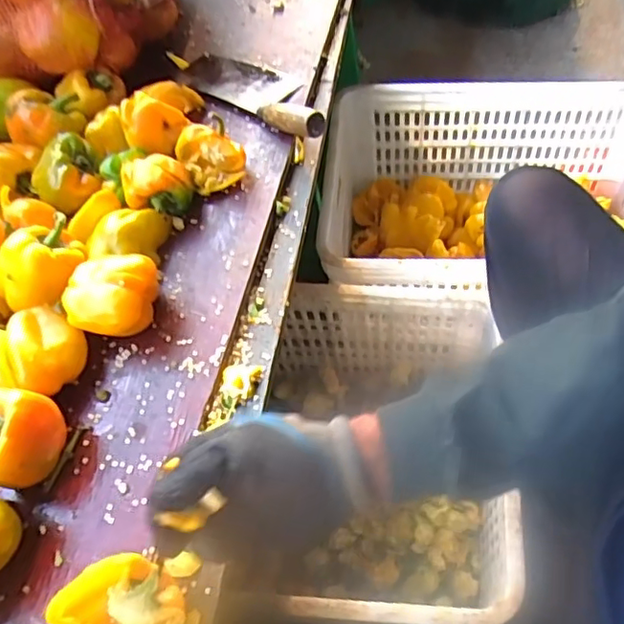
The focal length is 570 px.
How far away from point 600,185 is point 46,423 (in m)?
0.89

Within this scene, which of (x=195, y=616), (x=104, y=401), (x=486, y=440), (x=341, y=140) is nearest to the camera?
(x=486, y=440)

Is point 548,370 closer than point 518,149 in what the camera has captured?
Yes

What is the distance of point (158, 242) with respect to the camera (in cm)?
63.5

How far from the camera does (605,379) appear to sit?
0.34 metres

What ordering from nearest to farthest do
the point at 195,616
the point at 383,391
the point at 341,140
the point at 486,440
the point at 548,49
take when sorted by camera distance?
1. the point at 486,440
2. the point at 195,616
3. the point at 383,391
4. the point at 341,140
5. the point at 548,49

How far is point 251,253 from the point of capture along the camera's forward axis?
2.019 feet

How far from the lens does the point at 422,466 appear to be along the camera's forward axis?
364mm

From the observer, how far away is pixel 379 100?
34.31 inches

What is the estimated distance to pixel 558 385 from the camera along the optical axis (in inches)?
13.63

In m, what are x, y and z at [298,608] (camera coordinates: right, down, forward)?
(-0.009, 0.263, 0.516)

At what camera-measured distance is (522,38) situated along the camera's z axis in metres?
1.28

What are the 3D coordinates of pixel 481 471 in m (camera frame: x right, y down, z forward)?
(0.112, 0.103, 0.360)

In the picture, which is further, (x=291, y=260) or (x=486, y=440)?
(x=291, y=260)

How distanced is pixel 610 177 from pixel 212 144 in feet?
2.17

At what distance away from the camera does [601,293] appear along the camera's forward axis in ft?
1.66

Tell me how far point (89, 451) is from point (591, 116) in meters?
0.80

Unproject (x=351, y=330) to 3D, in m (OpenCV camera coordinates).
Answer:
(0.059, 0.025, 0.774)

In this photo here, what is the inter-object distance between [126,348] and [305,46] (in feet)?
1.53

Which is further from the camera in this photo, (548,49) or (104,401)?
(548,49)

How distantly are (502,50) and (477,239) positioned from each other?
2.084ft

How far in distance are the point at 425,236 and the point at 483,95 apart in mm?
239

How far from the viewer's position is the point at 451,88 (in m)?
0.83
